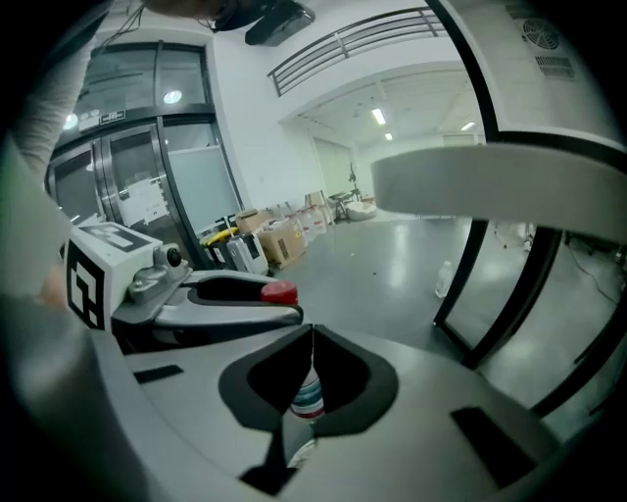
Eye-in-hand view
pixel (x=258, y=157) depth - 2.16 meters
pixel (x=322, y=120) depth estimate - 3.20 meters
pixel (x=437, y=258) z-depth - 1.13 meters
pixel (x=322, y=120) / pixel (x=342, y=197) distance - 2.30 meters
